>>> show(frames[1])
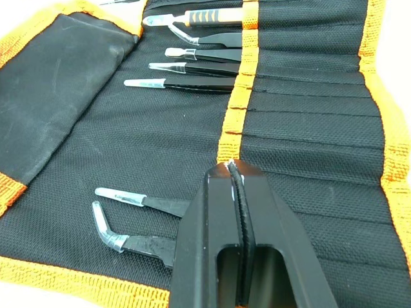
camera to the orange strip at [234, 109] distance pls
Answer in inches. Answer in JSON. {"estimate_in": 4.9}
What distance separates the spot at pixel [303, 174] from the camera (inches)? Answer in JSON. {"estimate_in": 4.0}
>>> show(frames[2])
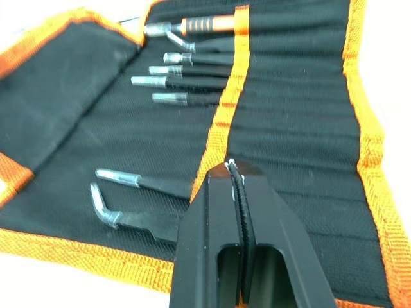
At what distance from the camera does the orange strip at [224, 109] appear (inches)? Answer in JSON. {"estimate_in": 5.3}
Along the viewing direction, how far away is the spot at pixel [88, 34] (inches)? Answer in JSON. {"estimate_in": 7.1}
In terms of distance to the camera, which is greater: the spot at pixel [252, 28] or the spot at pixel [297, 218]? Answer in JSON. {"estimate": "spot at pixel [252, 28]"}
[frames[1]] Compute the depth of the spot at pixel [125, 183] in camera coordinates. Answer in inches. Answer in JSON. {"estimate_in": 4.3}
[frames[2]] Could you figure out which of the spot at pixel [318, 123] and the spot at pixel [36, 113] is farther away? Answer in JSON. {"estimate": "spot at pixel [36, 113]"}
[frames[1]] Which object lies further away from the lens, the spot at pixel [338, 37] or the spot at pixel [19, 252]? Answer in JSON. {"estimate": "spot at pixel [338, 37]"}
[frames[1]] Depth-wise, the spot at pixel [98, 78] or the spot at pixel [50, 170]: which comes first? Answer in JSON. {"estimate": "spot at pixel [50, 170]"}
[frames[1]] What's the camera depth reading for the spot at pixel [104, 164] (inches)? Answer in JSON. {"estimate_in": 4.6}
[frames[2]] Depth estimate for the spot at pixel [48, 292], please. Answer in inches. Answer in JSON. {"estimate_in": 3.5}
